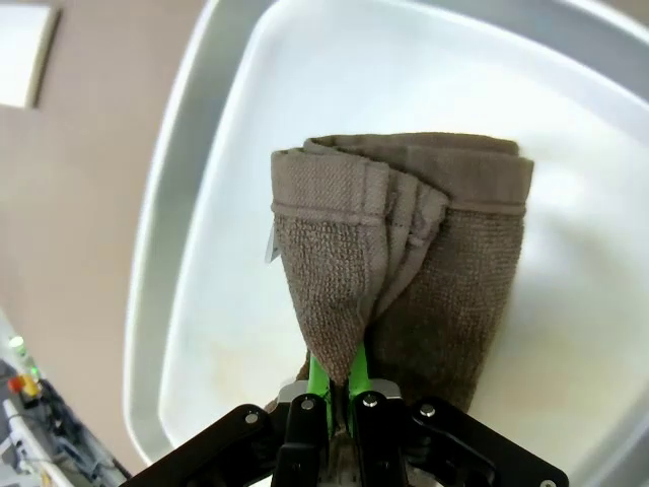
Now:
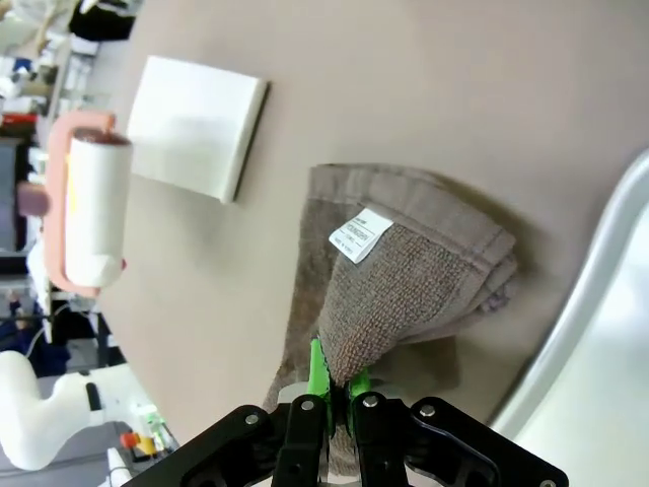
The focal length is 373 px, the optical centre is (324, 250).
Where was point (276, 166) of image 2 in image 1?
[55, 73]
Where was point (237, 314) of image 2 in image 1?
[36, 200]
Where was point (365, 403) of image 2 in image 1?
on the gripper
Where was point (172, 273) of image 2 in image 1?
[4, 186]
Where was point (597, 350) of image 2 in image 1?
[224, 143]
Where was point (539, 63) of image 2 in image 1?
out of view
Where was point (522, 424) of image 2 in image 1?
[179, 223]
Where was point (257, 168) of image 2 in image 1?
[46, 79]
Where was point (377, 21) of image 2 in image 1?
out of view
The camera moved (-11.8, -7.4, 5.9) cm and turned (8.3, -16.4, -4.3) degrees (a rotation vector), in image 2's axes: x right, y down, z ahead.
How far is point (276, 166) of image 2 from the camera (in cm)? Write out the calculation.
Same point in image 1: (55, 73)
Lens distortion: too large to triangulate
Depth ≈ 27.2 cm
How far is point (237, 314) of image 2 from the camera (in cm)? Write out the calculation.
Same point in image 1: (36, 200)
Lens distortion: too large to triangulate
Depth ≈ 30.6 cm
